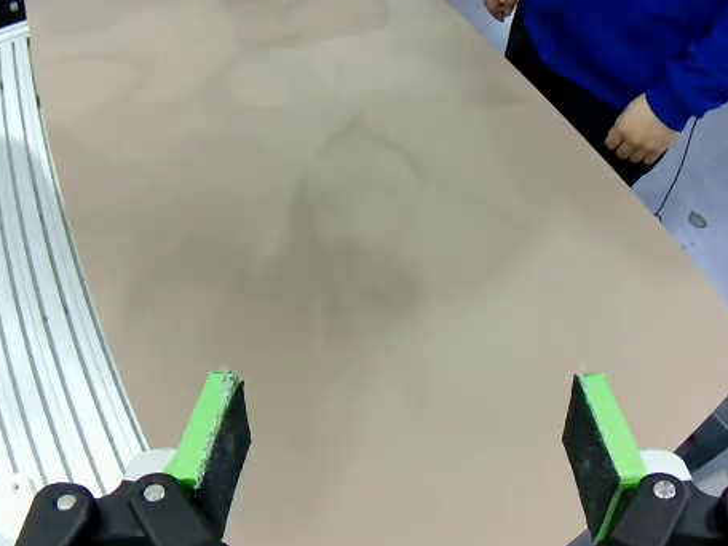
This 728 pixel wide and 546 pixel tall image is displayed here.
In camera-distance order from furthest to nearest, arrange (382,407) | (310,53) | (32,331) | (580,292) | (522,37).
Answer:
(522,37)
(310,53)
(32,331)
(580,292)
(382,407)

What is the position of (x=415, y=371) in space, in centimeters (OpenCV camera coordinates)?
(4.5, 8.6, 49.7)

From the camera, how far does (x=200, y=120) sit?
24.11 inches

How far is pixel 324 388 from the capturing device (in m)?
0.477

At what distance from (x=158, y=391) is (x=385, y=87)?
1.460 ft

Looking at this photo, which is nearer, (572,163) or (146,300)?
(146,300)

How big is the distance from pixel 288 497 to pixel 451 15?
2.274 feet

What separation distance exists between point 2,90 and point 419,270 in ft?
2.494

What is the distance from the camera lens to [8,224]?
26.48 inches

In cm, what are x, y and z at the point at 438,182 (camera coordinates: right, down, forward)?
(8.0, -9.7, 61.1)

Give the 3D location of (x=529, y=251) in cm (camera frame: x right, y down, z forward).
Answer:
(17.1, -2.2, 58.1)

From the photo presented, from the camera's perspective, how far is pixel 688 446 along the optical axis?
1.085 m

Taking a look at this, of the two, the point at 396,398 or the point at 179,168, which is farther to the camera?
the point at 179,168

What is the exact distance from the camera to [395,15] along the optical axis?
772 millimetres

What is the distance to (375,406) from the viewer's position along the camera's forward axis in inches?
18.67

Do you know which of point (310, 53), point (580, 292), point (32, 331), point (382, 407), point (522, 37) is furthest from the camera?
point (522, 37)

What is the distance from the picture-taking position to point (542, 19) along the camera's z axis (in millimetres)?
893

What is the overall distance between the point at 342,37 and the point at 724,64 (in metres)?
0.528

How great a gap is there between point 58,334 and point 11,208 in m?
0.214

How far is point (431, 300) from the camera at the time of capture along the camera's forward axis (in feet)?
1.755

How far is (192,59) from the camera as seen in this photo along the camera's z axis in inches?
26.17

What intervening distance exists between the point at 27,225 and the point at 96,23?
291 mm
